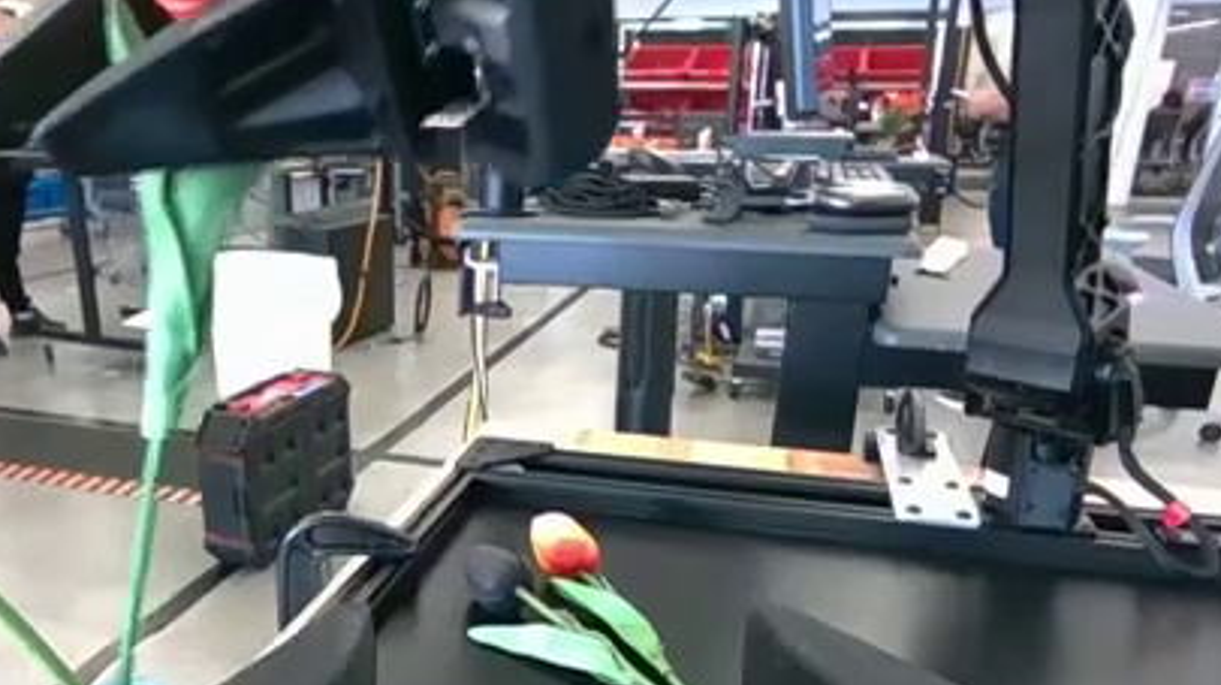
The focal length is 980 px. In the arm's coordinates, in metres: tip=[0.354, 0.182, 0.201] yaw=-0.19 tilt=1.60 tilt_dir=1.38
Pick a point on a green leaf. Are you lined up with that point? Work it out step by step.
Green leaf: at (577, 650)
Spot straight below the gripper: below the picture
Error right in the picture ≈ 0.035 m
Error up in the picture ≈ 0.325 m
Picture right, in the arm's axes = (cos(yaw), sin(yaw)) = (cos(-0.19), sin(-0.19)) = (0.982, -0.189)
Picture up, in the arm's axes = (-sin(yaw), cos(yaw)) = (0.189, 0.982)
Move = error right × picture right + error up × picture up = 0.035 × (0.982, -0.189) + 0.325 × (0.189, 0.982) = (0.096, 0.313) m
Goal = tip + move = (0.354, 0.182) + (0.096, 0.313) = (0.450, 0.495) m
Length of the move = √(0.096² + 0.313²) = 0.327 m
Lined up (within 0.02 m)? 0.327 ≥ 0.02, so no
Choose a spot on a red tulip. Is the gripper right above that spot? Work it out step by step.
Red tulip: at (565, 544)
Spot straight below the gripper: below the picture
Error right in the picture ≈ 0.036 m
Error up in the picture ≈ 0.414 m
Picture right, in the arm's axes = (cos(yaw), sin(yaw)) = (cos(-0.19), sin(-0.19)) = (0.982, -0.189)
Picture up, in the arm's axes = (-sin(yaw), cos(yaw)) = (0.189, 0.982)
Move = error right × picture right + error up × picture up = 0.036 × (0.982, -0.189) + 0.414 × (0.189, 0.982) = (0.114, 0.400) m
Goal = tip + move = (0.354, 0.182) + (0.114, 0.400) = (0.468, 0.582) m
Length of the move = √(0.114² + 0.400²) = 0.416 m
Lined up (within 0.02 m)? 0.416 ≥ 0.02, so no
